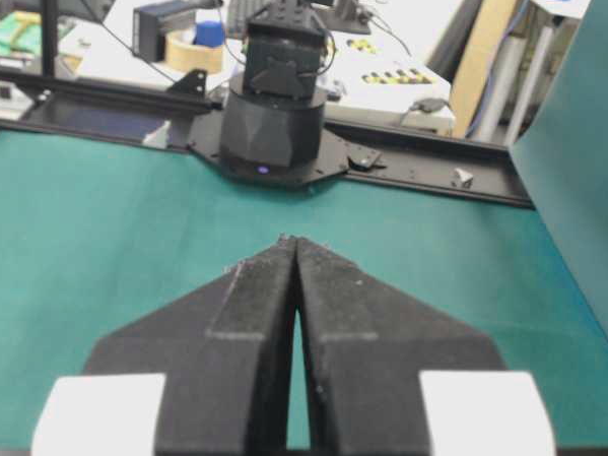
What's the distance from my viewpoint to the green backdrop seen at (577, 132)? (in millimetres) Close to 714 mm.
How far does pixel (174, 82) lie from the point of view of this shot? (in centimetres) About 93.7 cm from the camera.
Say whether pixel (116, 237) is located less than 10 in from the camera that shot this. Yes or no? No.
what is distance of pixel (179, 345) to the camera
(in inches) Close to 3.1 in.
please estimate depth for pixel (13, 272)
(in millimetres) 565 mm, roughly.
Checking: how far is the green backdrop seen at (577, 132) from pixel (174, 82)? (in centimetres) They're about 53.8 cm apart.
